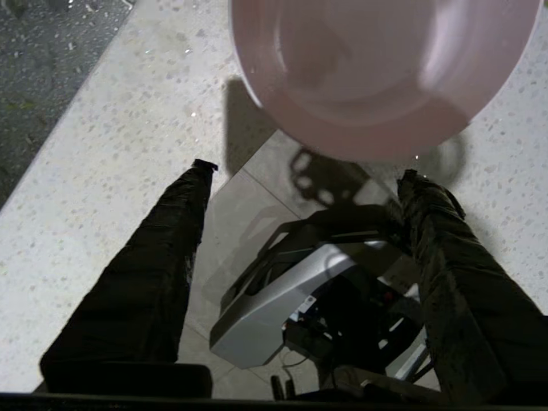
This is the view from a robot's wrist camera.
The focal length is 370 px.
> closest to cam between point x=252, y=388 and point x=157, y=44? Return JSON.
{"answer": "point x=157, y=44"}
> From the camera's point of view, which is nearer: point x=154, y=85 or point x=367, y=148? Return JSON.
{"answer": "point x=367, y=148"}
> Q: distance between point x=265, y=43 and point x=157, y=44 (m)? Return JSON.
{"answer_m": 0.06}
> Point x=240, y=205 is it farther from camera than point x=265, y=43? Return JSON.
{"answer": true}
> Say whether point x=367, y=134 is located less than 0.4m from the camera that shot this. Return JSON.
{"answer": true}
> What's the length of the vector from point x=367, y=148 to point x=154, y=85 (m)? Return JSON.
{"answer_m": 0.13}
